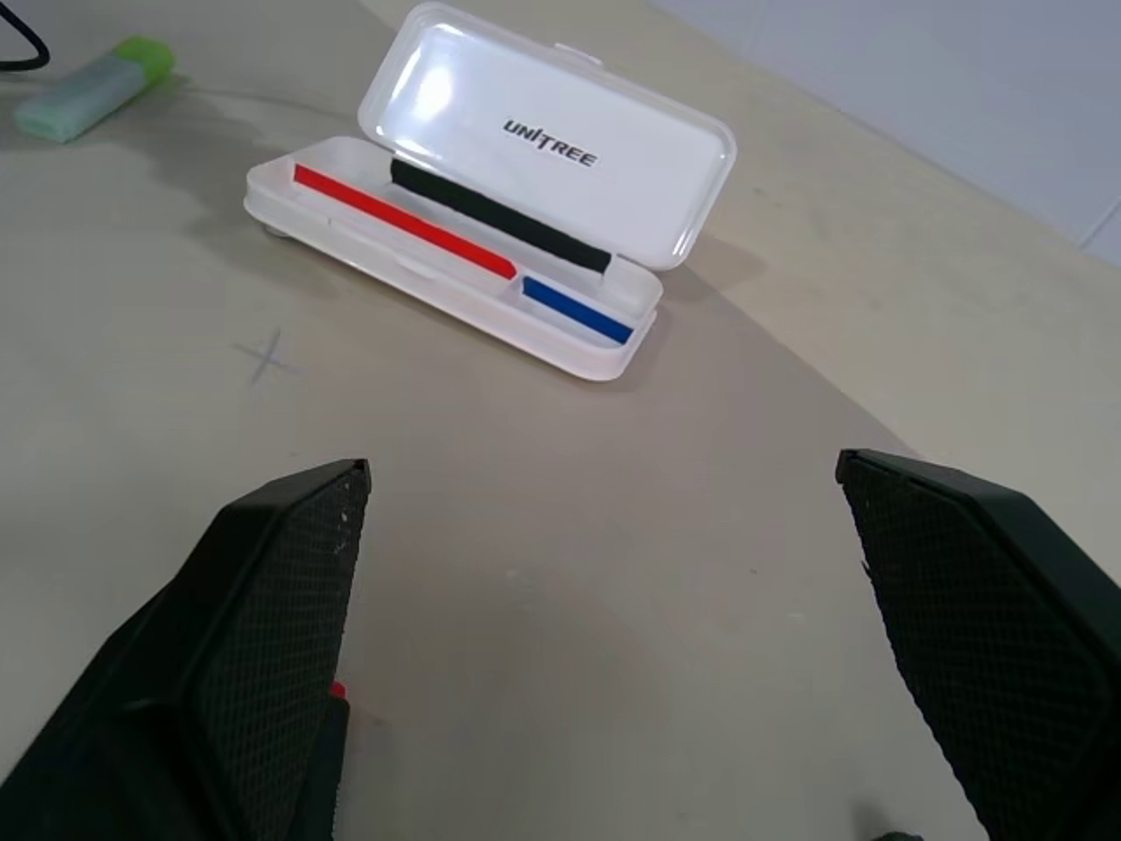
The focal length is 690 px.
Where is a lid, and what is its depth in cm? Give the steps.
Position in the image: (617, 165)
Edge pixels: (385, 56), (711, 206)
Span in pixels = √((711 − 385)² + (206 − 56)²) = 359 px
True span ≈ 19.1 cm
Depth = focal length × true span / span in pixels = 690 × 19.1 / 359 = 36.7 cm
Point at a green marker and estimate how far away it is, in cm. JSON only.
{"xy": [56, 114], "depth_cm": 32.7}
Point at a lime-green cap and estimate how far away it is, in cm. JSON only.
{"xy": [149, 53], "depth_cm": 38.0}
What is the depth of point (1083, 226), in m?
0.572
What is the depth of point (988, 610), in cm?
6.8
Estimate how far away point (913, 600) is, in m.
0.082
